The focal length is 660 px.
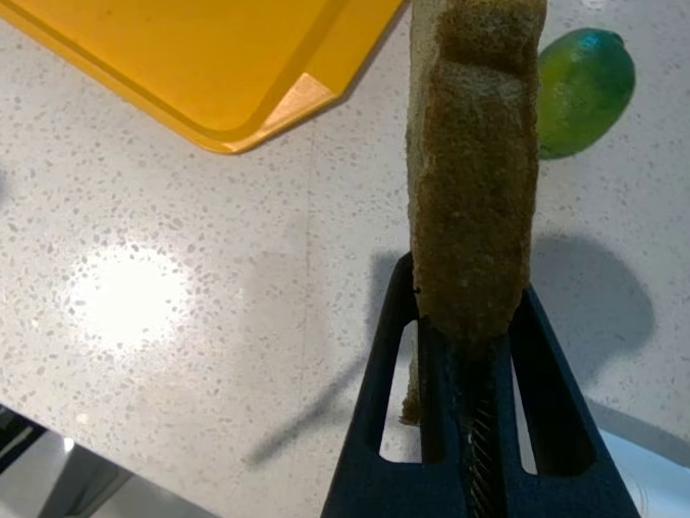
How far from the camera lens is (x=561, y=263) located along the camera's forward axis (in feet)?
1.43

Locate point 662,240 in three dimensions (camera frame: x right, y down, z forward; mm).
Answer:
(221, -13, 445)

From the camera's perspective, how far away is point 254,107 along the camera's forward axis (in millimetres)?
410

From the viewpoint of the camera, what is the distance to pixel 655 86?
444 mm

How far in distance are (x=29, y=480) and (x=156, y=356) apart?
752 millimetres

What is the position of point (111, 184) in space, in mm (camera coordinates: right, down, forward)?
(-136, -43, 403)

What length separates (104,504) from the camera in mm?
1115

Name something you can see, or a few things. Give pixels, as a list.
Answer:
- bread [473, 138]

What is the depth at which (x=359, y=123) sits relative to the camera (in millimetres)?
420

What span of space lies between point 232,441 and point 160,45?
0.24 m

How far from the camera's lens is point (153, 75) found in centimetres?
40.4

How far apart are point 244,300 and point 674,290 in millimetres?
294

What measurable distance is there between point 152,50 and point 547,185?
0.849 ft

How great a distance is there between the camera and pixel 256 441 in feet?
1.35

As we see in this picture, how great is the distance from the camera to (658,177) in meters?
0.45
